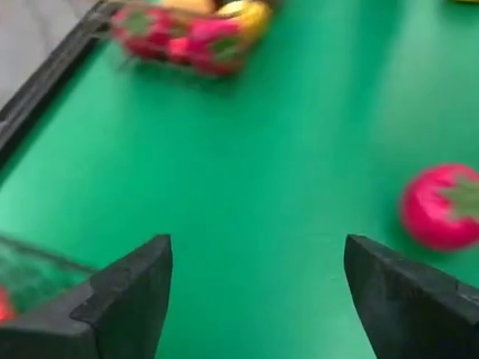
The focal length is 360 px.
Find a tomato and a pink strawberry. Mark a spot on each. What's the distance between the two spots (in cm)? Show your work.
Tomato: pixel (455, 200), depth ≈ 26.8 cm
Pink strawberry: pixel (215, 49), depth ≈ 40.2 cm
Offset in the image plane ≈ 24.6 cm
Depth offset = 40.2 - 26.8 = 13.4 cm
Distance = √(offset in the image plane² + depth offset²) = √(24.6² + 13.4²) = 28.0 cm
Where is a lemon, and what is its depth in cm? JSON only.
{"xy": [252, 10], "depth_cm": 43.9}
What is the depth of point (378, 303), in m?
0.087
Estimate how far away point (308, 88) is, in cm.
42.3
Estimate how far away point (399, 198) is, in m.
0.340
